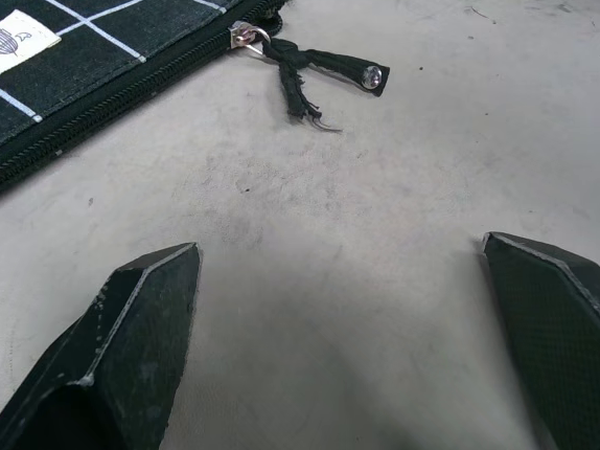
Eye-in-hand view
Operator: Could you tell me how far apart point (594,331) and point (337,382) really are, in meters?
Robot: 0.048 meters.
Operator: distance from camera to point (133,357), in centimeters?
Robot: 6.5 centimeters.
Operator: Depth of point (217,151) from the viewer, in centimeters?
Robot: 13.1 centimeters.
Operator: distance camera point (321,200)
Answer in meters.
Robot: 0.118 meters.
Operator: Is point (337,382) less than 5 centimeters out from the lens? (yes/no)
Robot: No.
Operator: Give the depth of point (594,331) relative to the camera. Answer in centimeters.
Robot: 6.2 centimeters.
